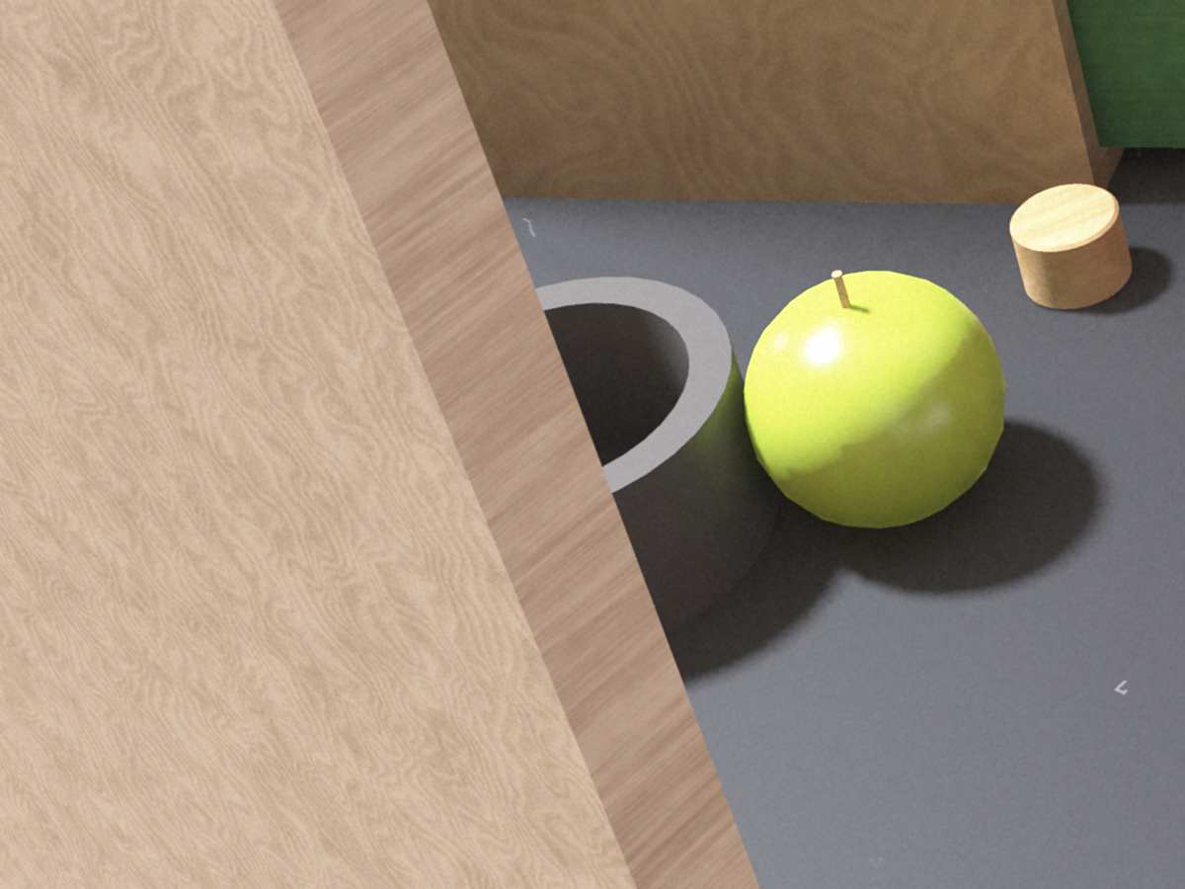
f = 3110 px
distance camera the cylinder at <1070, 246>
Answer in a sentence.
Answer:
The depth at the cylinder at <1070, 246> is 83.0 centimeters.
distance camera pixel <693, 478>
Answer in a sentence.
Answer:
The depth at pixel <693, 478> is 77.3 centimeters.
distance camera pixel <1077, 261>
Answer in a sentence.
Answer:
The depth at pixel <1077, 261> is 83.2 centimeters.
